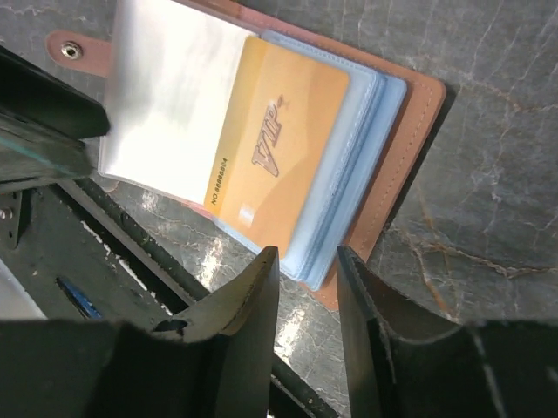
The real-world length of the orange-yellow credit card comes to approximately 85 mm.
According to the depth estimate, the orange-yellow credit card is 156 mm from the camera.
